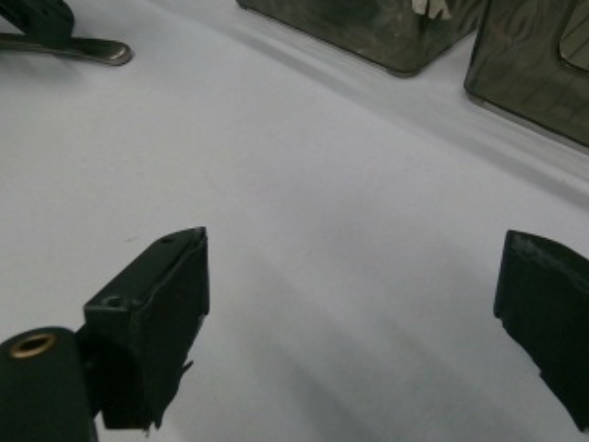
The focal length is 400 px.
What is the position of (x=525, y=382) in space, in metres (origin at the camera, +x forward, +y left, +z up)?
(0.114, -0.068, -0.047)

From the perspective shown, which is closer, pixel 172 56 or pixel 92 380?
pixel 92 380

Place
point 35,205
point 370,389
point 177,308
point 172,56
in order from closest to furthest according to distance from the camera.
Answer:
1. point 177,308
2. point 370,389
3. point 35,205
4. point 172,56

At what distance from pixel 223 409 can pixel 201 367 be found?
0.01 meters

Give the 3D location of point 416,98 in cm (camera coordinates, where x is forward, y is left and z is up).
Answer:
(19.7, -6.1, 6.1)

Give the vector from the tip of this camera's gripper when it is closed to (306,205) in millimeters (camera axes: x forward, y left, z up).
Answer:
(52, 9, 13)

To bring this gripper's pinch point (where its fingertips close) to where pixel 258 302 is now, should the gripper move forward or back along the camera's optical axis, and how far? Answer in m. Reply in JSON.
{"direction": "forward", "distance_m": 0.028}

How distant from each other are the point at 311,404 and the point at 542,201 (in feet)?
0.38

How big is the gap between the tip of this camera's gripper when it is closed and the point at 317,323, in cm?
3.5

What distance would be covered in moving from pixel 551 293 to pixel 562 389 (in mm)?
18

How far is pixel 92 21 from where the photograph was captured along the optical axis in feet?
0.94

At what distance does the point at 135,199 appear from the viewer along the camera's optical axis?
0.18 metres

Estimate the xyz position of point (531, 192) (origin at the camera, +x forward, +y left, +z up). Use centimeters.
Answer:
(15.5, -9.5, 1.1)

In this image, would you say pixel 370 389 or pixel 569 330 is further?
pixel 370 389

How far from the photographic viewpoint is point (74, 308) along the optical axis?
147mm

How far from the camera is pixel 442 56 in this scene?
0.22m

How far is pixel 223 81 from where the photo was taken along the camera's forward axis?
22.4cm

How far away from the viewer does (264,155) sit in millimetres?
184

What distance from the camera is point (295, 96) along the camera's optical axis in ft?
0.68

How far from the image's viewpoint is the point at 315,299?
138mm

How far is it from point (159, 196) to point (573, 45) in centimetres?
22.8

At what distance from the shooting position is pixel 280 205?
0.17 m

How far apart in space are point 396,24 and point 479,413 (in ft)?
0.56

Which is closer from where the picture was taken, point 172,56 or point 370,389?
point 370,389

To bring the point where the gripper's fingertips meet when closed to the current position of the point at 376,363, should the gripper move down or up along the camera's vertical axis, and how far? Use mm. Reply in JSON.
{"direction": "down", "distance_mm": 37}

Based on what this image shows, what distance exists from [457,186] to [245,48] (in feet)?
0.51

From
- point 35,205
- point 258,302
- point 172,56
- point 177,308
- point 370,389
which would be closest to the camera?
point 177,308
